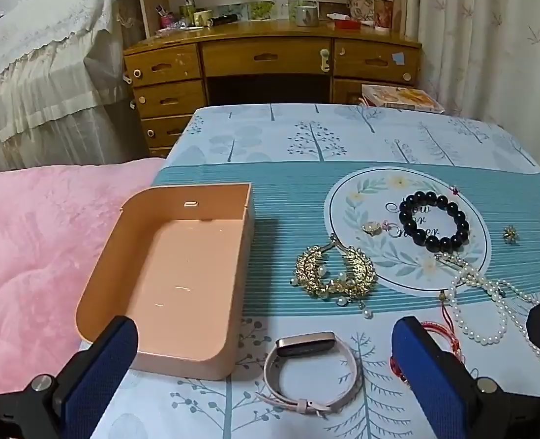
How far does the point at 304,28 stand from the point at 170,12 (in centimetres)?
82.3

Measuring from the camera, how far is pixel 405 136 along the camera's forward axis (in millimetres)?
461

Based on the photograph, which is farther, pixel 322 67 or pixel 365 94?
pixel 322 67

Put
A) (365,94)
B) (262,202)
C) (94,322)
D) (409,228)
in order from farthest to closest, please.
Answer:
(365,94) → (262,202) → (409,228) → (94,322)

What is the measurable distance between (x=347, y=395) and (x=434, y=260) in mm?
164

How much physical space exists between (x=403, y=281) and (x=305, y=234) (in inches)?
4.33

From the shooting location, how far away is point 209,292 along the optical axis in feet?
0.860

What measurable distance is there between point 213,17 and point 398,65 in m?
0.981

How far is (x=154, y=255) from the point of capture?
0.297 metres

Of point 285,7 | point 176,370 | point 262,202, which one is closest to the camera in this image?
point 176,370

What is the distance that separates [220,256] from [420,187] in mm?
267

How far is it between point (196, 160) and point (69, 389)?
39.7 centimetres

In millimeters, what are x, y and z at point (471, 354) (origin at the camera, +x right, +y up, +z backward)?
(174, -112, -198)

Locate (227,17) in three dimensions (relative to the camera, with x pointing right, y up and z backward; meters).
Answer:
(-0.206, 1.026, -1.276)

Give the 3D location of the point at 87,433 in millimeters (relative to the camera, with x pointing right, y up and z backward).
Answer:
(-52, -60, -58)

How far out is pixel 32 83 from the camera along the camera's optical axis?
0.991 meters

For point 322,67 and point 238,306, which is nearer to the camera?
point 238,306

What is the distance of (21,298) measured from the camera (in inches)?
15.83

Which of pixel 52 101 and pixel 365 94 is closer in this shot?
pixel 365 94

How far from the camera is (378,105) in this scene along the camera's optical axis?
839 millimetres

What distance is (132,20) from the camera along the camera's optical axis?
3.634 ft

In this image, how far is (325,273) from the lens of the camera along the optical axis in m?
0.273

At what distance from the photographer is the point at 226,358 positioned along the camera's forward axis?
19.1cm
